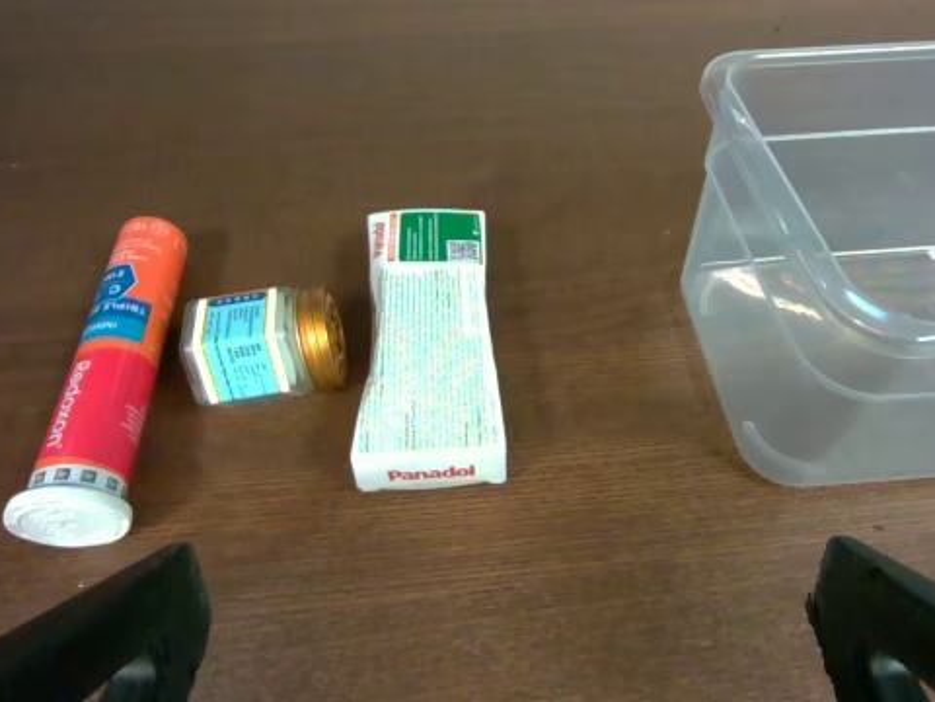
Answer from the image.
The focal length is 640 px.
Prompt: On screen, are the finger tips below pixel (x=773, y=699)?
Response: No.

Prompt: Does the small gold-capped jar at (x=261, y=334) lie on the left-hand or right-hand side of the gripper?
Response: Easy: left.

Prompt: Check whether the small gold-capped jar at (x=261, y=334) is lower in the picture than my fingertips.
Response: No.

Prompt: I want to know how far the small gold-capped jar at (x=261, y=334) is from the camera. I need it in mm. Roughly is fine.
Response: Around 220 millimetres.

